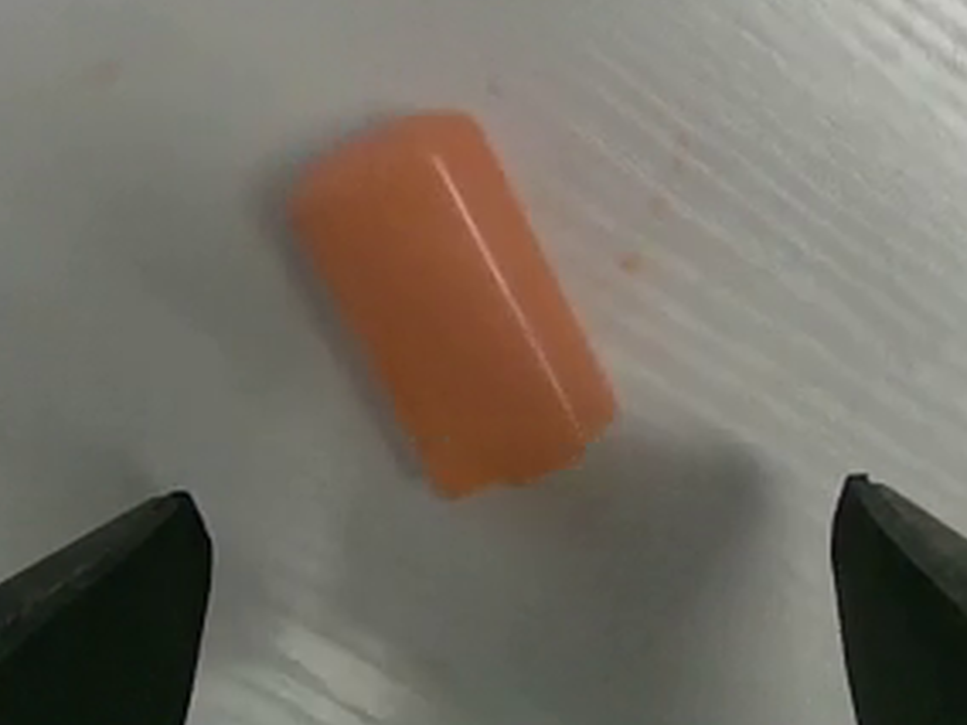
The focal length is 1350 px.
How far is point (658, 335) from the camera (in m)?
0.16
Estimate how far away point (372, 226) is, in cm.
15.3
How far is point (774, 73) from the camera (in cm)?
15.7
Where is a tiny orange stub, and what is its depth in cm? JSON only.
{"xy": [451, 301], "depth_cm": 15.4}
